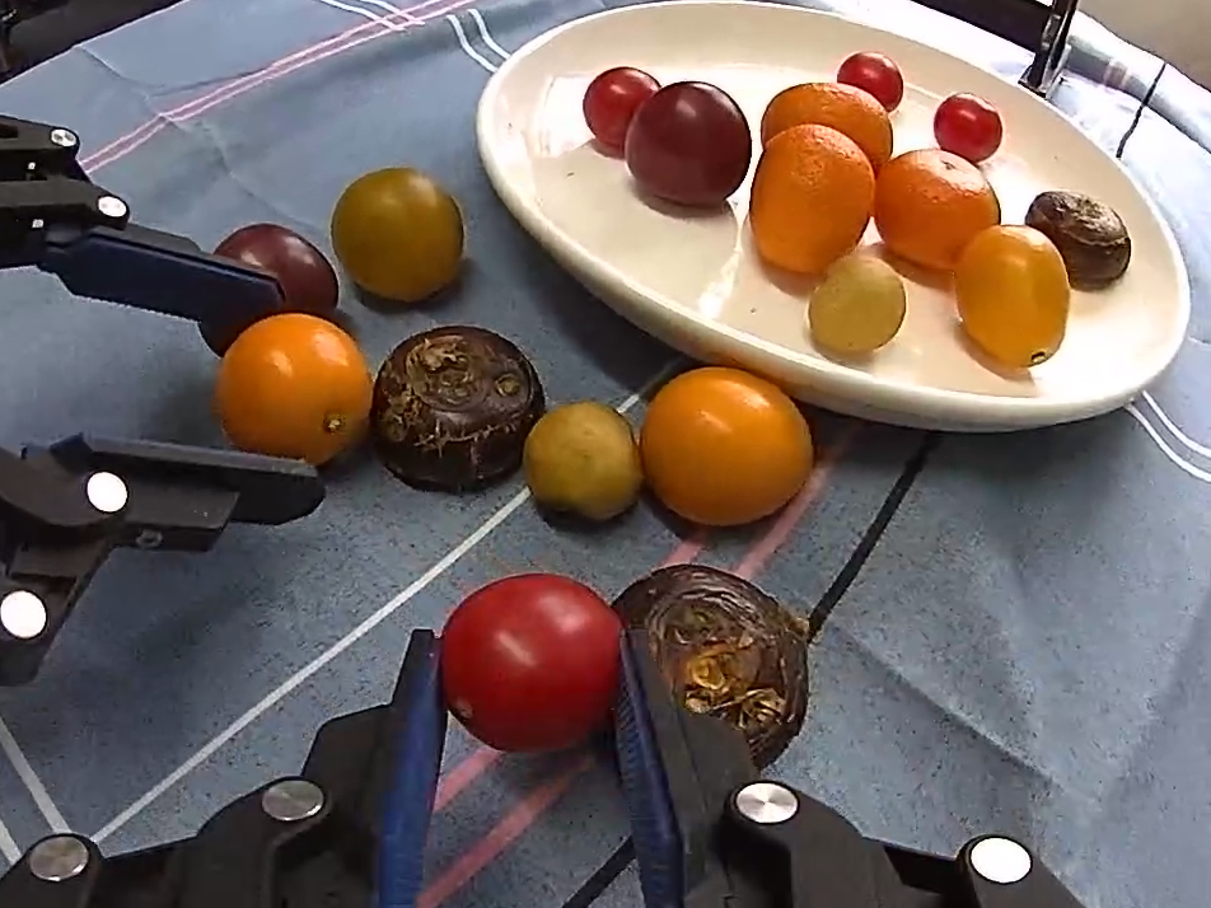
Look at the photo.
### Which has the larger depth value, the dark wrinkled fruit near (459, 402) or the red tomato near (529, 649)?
It's the dark wrinkled fruit.

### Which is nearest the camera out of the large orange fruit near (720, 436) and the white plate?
The large orange fruit is closest.

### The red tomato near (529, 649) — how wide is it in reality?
Looks like 1.0 inches.

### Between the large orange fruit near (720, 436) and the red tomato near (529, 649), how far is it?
roughly 2.8 inches

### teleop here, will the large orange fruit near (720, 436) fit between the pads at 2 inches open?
yes

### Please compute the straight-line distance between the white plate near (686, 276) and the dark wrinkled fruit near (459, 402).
Close to 3.4 inches.

